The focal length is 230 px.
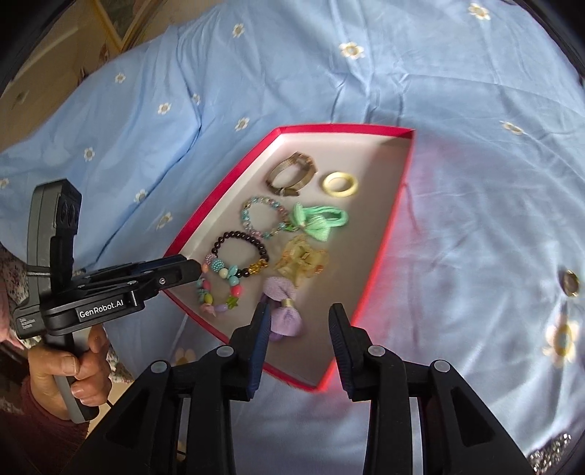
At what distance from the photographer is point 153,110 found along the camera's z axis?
0.534 metres

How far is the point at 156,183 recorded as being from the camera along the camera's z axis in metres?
0.544

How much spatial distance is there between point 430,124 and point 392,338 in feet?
0.933

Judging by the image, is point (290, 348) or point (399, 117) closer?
point (290, 348)

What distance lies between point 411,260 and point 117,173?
73.2 centimetres

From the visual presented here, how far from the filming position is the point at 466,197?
0.171 m

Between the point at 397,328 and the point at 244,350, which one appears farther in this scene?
the point at 397,328

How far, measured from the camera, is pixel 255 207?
25.7cm

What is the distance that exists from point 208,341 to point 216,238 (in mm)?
120

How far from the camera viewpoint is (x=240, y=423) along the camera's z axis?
12.3 centimetres

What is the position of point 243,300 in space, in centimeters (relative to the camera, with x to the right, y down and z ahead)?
(-4.7, 4.3, 18.9)

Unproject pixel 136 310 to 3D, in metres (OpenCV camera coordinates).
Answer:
(-0.102, 0.038, 0.112)

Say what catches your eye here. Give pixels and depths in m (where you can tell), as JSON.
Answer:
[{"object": "colourful bead bracelet", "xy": [219, 292]}, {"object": "purple scrunchie", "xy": [283, 310], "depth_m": 0.157}, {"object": "red-rimmed tray", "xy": [370, 213], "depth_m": 0.197}]

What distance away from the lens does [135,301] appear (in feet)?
0.368

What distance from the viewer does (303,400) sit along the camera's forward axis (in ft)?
0.411

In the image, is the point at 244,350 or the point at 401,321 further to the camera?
the point at 401,321

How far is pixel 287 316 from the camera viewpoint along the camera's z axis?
0.510 ft

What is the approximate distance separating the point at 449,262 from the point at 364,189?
0.375 feet
